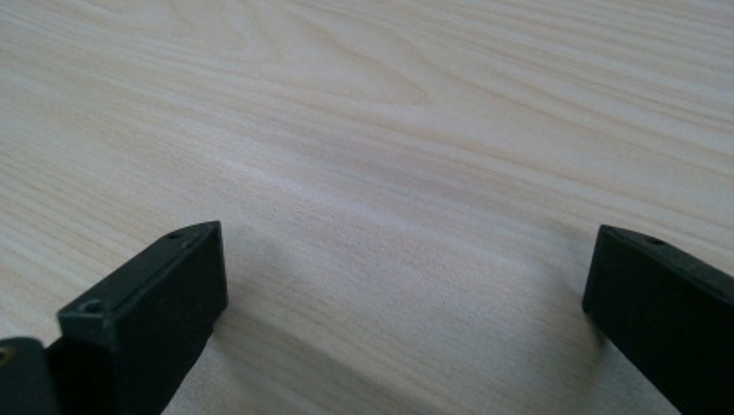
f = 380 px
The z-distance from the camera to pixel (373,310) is 0.097 metres.
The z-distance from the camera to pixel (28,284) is 0.099 metres.
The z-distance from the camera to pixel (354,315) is 0.097 metres.
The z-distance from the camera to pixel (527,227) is 0.108 metres.
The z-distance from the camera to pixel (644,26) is 0.145 metres.
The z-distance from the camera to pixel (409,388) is 0.089 metres.
